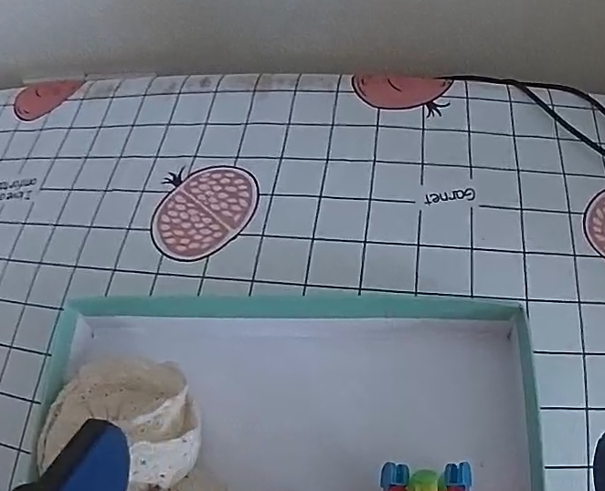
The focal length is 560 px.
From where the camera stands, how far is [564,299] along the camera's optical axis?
271 mm

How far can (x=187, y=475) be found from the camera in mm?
232

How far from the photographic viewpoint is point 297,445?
24.8 centimetres

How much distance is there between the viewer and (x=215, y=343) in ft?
0.921

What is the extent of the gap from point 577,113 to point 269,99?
0.209 metres

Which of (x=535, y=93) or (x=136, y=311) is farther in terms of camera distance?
(x=535, y=93)

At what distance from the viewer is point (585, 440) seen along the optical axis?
0.231 metres

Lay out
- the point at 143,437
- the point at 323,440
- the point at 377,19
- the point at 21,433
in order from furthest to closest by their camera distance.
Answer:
the point at 377,19
the point at 21,433
the point at 323,440
the point at 143,437

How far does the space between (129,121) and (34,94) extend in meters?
0.118

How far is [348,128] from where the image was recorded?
354 millimetres

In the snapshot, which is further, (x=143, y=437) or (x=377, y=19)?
(x=377, y=19)

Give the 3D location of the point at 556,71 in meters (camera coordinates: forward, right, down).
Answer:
(0.395, 0.196, -0.139)

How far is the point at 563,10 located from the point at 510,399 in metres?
0.283

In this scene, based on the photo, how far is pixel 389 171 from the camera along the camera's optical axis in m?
0.332

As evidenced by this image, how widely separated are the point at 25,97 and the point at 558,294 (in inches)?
17.08

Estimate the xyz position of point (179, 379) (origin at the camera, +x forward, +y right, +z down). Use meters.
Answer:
(0.254, -0.058, 0.062)

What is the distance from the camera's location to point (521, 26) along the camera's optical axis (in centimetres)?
37.4

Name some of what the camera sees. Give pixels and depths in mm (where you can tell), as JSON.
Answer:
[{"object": "teal-rimmed box", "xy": [535, 439], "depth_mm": 214}, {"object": "cream lace cloth", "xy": [128, 421]}]
